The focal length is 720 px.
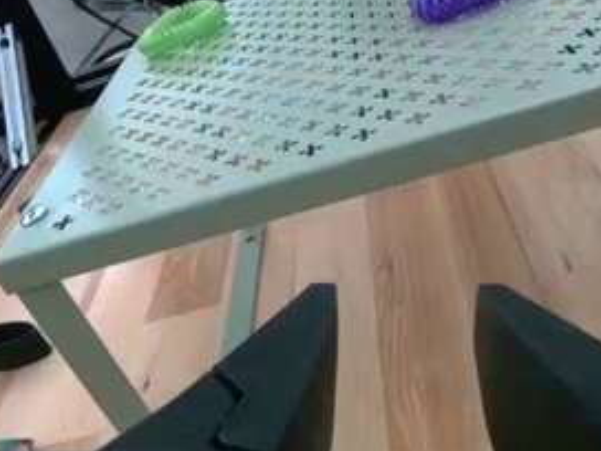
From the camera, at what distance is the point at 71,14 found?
845mm

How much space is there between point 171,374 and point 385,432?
126mm

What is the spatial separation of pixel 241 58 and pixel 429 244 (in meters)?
0.149

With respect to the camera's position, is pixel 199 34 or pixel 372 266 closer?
pixel 199 34

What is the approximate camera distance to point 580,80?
0.625 feet

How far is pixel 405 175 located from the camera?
0.650 feet

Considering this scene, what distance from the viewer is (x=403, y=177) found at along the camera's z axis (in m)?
0.198

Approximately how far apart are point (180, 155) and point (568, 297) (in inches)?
7.32

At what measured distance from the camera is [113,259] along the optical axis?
217 millimetres

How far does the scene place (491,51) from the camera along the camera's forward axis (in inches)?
8.84

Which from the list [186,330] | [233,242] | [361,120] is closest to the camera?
[361,120]

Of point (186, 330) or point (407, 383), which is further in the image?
point (186, 330)

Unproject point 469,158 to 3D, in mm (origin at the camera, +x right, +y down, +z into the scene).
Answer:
(46, -19, 194)

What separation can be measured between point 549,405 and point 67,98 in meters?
0.776

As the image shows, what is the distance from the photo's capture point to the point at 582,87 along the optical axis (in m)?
0.186

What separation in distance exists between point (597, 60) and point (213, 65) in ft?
0.540

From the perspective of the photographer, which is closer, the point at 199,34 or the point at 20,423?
the point at 199,34

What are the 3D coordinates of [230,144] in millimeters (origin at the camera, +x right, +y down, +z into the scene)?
(-22, -26, 233)

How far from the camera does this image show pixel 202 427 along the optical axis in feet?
0.214

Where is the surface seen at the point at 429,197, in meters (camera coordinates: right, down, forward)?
(0.076, -0.016, 0.418)

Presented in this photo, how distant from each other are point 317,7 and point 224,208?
151 mm

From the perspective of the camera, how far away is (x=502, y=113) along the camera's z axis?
0.190m

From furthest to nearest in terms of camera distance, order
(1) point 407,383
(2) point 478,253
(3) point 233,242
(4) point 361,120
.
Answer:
(3) point 233,242 → (2) point 478,253 → (1) point 407,383 → (4) point 361,120
